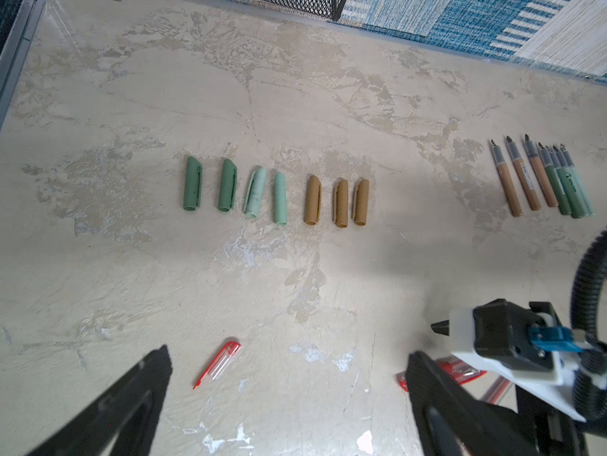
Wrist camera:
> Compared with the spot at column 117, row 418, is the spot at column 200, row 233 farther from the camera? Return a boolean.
True
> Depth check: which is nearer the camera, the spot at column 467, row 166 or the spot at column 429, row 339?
The spot at column 429, row 339.
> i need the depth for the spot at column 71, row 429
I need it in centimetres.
6 cm.
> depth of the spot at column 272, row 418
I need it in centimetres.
25 cm.
